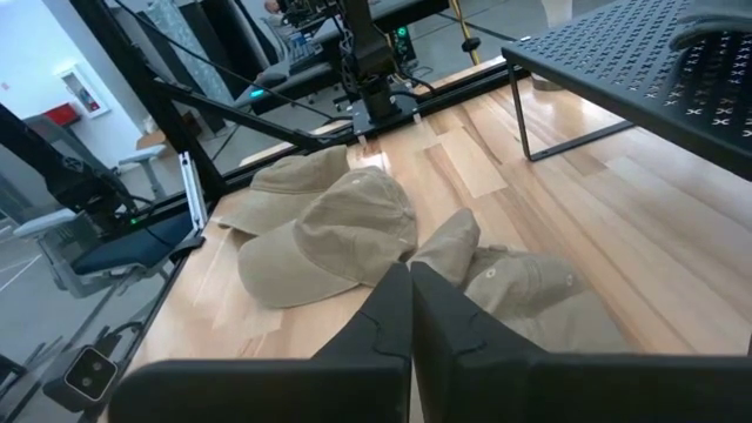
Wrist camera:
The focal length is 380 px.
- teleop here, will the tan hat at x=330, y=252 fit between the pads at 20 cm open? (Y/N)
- Y.
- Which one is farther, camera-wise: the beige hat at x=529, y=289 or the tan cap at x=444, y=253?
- The tan cap.
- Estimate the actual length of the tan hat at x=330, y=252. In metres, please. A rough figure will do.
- About 0.20 m.
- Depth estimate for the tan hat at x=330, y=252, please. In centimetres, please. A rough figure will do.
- About 38 cm.
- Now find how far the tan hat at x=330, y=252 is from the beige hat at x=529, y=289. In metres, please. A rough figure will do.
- About 0.19 m.
